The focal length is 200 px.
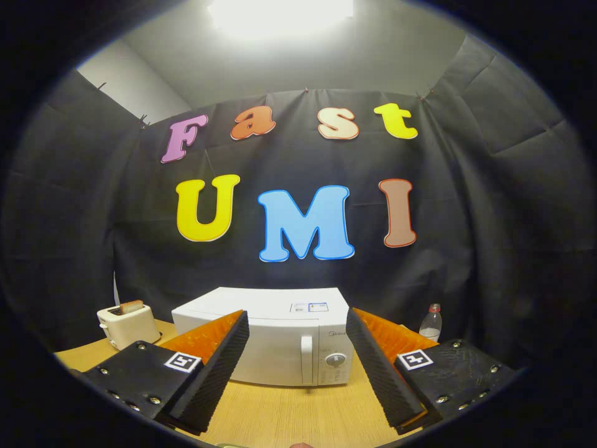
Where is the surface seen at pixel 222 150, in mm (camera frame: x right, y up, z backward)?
(-351, 390, -842)

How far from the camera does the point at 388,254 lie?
0.697 m

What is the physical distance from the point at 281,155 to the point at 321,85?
6.356 ft

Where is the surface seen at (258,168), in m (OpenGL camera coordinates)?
(-0.165, 0.262, -0.804)

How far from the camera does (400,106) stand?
2.662ft

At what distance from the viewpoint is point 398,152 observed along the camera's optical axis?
76.0 centimetres

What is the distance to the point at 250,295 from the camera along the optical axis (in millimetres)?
521

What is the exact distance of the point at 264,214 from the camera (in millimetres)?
771

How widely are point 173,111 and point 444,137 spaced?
291.0cm

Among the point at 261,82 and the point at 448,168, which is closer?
the point at 448,168

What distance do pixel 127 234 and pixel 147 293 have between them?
353 millimetres

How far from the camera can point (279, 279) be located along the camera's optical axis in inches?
28.74

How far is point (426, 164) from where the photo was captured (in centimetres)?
73.3

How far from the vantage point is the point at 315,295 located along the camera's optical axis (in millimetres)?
507

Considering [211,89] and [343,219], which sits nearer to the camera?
[343,219]

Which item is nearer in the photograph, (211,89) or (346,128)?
(346,128)

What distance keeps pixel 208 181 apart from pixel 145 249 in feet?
1.568
